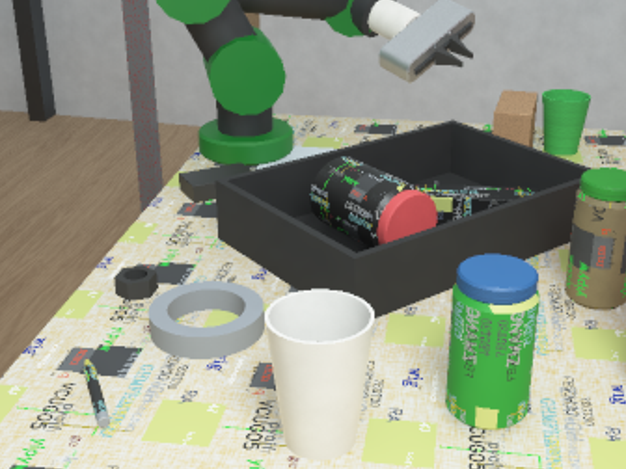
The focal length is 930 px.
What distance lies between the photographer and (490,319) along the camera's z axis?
71.1 centimetres

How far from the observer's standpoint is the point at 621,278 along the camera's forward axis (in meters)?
0.922

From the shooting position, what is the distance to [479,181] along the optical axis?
1.250 m

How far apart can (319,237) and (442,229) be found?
127mm

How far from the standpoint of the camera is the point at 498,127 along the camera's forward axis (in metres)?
1.280

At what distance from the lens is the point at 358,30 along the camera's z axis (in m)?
1.486

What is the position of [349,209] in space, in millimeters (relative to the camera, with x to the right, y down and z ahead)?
(41, -28, 1040)

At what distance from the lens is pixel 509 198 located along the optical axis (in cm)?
110.6

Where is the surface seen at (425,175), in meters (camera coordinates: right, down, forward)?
(0.155, -0.081, 1.268)

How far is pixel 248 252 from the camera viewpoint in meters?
1.053

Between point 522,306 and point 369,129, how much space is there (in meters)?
0.805

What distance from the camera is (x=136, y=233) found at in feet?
3.683

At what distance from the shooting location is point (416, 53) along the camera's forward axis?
138.8 centimetres

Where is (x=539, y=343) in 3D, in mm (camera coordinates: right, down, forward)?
(218, 105, 884)
